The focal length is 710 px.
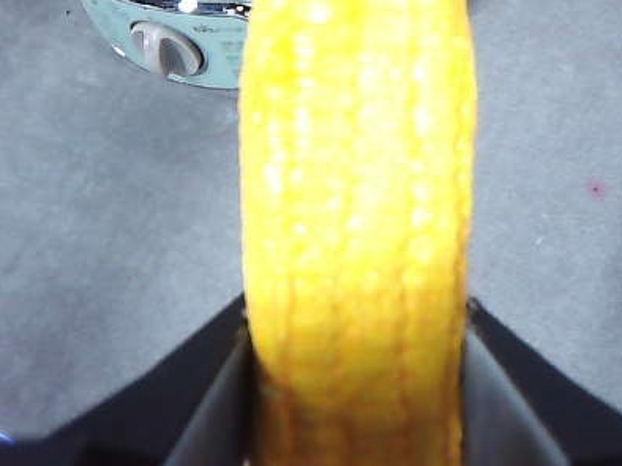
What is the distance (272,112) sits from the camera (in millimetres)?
97

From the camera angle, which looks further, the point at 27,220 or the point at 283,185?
the point at 27,220

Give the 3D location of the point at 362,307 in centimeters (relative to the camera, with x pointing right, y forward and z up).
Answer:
(0.7, 10.0, -1.0)

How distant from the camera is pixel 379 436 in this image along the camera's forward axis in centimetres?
10.6

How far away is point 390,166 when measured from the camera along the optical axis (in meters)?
0.10

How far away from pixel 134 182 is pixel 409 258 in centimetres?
37.5

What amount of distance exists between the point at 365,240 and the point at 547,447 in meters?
0.03

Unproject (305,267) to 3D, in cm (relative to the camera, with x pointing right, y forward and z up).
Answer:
(-0.1, 10.0, -0.5)

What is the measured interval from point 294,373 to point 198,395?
1.6cm

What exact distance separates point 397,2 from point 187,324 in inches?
13.40

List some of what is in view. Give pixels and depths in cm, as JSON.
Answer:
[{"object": "corn", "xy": [355, 191], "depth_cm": 9.7}]

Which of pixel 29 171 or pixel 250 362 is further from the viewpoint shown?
pixel 29 171

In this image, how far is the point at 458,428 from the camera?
0.11 m

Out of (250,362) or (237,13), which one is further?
(237,13)

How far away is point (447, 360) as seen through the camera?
106 millimetres

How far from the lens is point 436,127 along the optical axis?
9.7cm

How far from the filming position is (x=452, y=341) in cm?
10.6

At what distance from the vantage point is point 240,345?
10.9 cm
